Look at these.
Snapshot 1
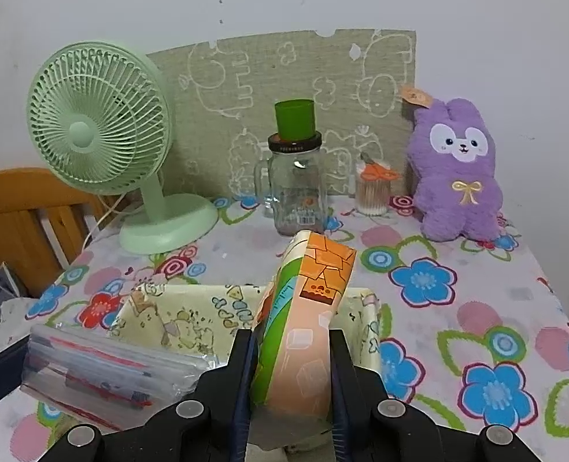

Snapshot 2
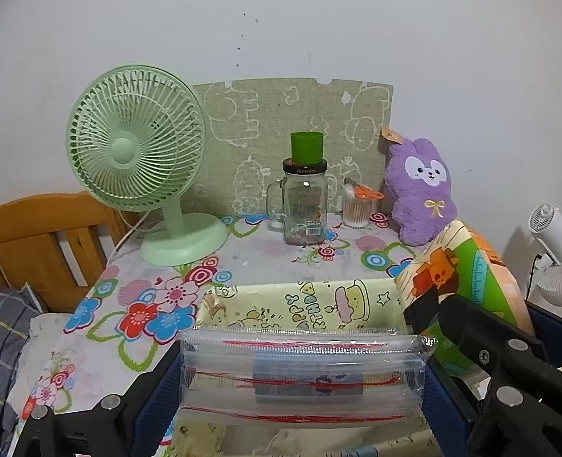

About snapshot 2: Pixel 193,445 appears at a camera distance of 4.8 inches.
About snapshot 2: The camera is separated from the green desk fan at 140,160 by 13.0 inches.
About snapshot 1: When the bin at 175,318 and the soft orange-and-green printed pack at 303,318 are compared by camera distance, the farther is the bin.
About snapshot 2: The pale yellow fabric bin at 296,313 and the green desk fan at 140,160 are 10.7 inches apart.
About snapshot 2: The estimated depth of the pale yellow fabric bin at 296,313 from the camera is 9.7 inches.
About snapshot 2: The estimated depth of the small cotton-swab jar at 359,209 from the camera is 20.6 inches.
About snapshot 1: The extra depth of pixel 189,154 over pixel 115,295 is 7.5 inches.
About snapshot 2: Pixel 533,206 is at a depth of 23.3 inches.
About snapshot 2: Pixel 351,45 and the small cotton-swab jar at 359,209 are 12.9 inches apart.
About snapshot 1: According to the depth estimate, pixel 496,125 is 20.0 inches from the camera.
